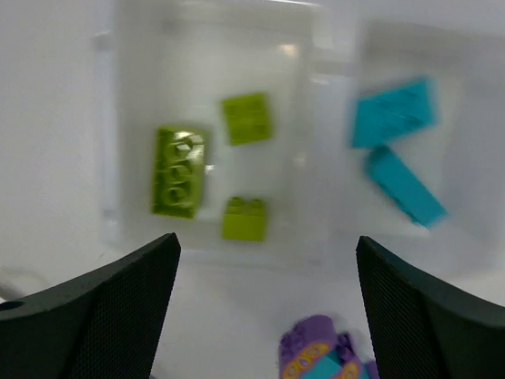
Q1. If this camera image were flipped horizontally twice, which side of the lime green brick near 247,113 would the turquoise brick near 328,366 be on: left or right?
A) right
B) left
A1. A

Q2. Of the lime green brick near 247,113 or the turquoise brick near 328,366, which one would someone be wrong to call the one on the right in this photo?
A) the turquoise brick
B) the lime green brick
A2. B

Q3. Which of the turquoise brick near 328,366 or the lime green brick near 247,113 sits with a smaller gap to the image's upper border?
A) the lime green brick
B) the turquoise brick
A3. A

